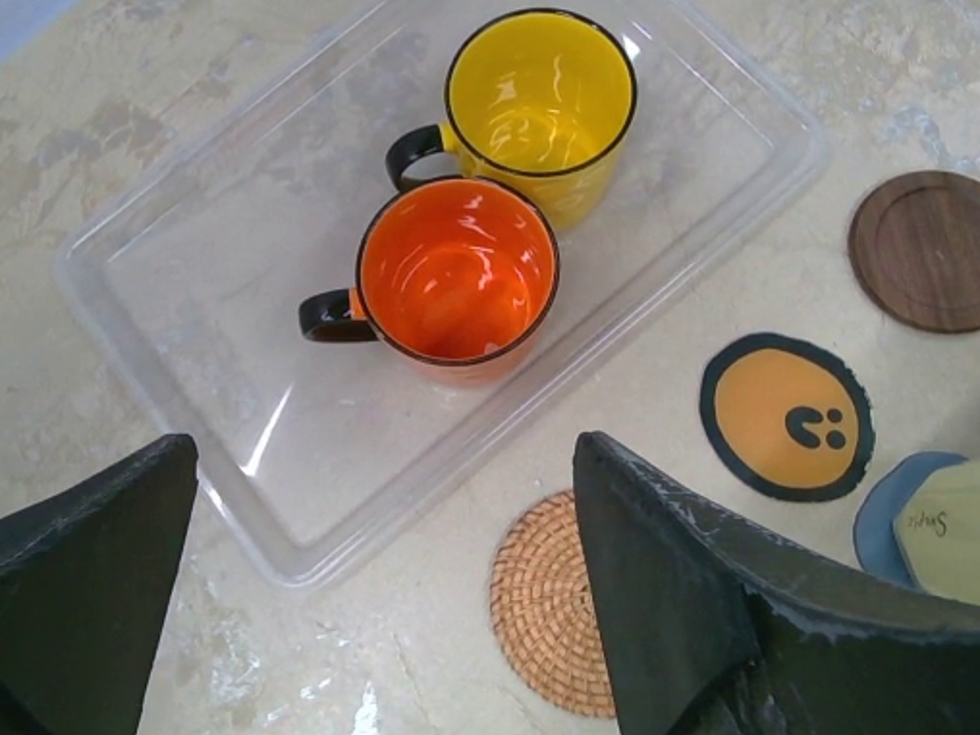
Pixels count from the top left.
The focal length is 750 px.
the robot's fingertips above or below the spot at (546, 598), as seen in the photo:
above
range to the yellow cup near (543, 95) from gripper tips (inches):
12.1
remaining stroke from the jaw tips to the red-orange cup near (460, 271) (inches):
8.3
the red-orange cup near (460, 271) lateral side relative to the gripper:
right
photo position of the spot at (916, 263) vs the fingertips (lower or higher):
higher
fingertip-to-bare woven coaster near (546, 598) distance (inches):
10.2
